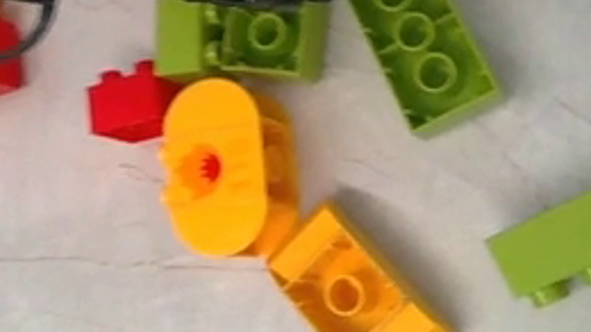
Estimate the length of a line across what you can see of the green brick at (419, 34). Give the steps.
Real size ≈ 3.1 cm
Opposite edges: (377, 58), (459, 13)
Size in pixels = √((459 - 377)² + (58 - 13)²) = 94 px
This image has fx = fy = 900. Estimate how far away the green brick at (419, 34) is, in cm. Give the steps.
Depth = focal length × real size / size in pixels = 900 × 3.1 / 94 = 29.7 cm
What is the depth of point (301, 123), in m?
0.337
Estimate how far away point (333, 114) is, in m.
0.331
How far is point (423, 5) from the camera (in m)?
0.306
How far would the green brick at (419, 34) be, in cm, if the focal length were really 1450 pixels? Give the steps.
Depth = focal length × real size / size in pixels = 1450 × 3.1 / 94 = 47.8 cm
